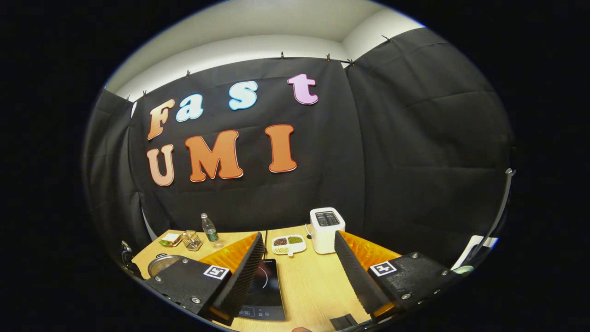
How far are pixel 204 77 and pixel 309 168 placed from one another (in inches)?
44.98

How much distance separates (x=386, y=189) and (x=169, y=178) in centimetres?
148.8

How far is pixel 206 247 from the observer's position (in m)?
0.604

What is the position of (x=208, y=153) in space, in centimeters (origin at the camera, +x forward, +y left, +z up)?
(81.2, 54.9, 11.8)

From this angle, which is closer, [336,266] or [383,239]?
[336,266]

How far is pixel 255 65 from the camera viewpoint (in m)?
0.832

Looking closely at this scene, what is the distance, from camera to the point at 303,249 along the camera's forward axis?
57.0 centimetres

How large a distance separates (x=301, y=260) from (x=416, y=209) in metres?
0.674

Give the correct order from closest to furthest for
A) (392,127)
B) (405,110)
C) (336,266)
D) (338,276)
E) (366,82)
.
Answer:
(338,276), (336,266), (405,110), (392,127), (366,82)

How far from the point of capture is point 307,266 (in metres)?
0.455

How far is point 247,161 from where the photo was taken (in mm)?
872

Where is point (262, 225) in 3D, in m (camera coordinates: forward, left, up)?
(0.927, 0.224, -0.426)

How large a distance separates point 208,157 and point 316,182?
0.726 m

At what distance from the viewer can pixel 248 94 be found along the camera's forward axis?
0.836 meters

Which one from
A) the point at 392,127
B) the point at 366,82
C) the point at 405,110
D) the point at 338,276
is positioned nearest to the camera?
the point at 338,276

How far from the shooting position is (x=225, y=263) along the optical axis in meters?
0.080

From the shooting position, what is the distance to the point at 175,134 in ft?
2.470

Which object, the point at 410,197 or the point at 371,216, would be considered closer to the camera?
the point at 410,197

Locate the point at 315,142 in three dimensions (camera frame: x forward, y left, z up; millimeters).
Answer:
(940, -129, 202)

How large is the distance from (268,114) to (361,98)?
714 millimetres

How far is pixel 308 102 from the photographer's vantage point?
0.911 m

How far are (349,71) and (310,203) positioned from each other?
1.296 metres
